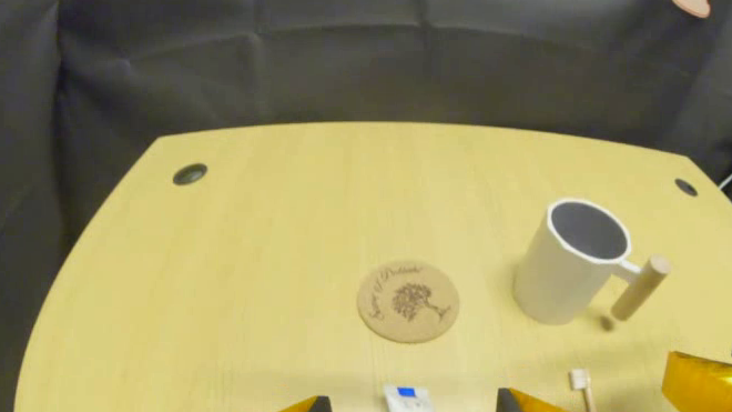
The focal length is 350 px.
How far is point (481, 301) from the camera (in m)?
0.351
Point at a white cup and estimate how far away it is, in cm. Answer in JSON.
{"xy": [559, 253], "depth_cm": 27.0}
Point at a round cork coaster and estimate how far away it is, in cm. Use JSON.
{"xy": [406, 303], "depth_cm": 33.8}
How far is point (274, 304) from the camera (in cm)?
32.1
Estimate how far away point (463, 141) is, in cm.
59.0
